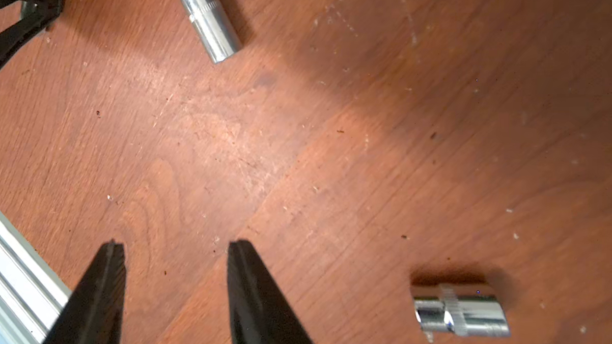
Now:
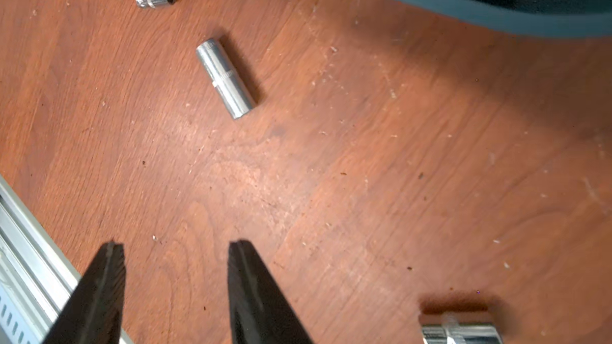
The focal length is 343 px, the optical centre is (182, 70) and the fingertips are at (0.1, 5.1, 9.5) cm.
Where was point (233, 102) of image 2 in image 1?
[215, 42]
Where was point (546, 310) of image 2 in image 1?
[550, 282]
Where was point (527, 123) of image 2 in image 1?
[572, 79]
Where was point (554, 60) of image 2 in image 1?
out of view
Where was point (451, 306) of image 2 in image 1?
[446, 277]
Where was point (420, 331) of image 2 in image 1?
[411, 303]
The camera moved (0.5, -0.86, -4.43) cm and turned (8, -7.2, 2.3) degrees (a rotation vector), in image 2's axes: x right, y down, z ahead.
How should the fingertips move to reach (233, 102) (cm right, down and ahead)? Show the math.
In image 1: (215, 42)
Lens distortion: small
Corrected for the turn = (215, 42) rotated by (-8, 7.2, -2.3) degrees = (259, 88)
Parallax in x = 259 - 233 = 26 px
Pixels from centre = 259 - 182 = 77 px
Depth = (focal length · move right - pixels from centre · move ahead) / parallax = (343 · 0.5 - 77 · (-4.43)) / 26 = (171.5 - (-341.11)) / 26 = 512.61 / 26 = 19.7 cm
Right of the camera ≈ 3.0 cm
Down from the camera ≈ 1.7 cm
Offset = (right, down, depth) - fingertips = (3.0, 1.7, 19.7) - (0.1, 5.1, 9.5) = (2.9, -3.4, 10.2) cm
Would the fingertips close on that exact spot? no
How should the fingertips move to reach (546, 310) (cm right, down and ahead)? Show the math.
In image 1: (550, 282)
Lens distortion: small
Corrected for the turn = (550, 282) rotated by (-8, 7.2, -2.3) degrees = (725, 382)
Parallax in x = 725 - 546 = 179 px
Pixels from centre = 725 - 182 = 543 px
Depth = (focal length · move right - pixels from centre · move ahead) / parallax = (343 · 0.5 - 543 · (-4.43)) / 179 = (171.5 - (-2405.49)) / 179 = 2576.99 / 179 = 14.4 cm
Right of the camera ≈ 15.3 cm
Down from the camera ≈ 9.4 cm
Offset = (right, down, depth) - fingertips = (15.3, 9.4, 14.4) - (0.1, 5.1, 9.5) = (15.2, 4.3, 4.9) cm
Would the fingertips close on that exact spot? no
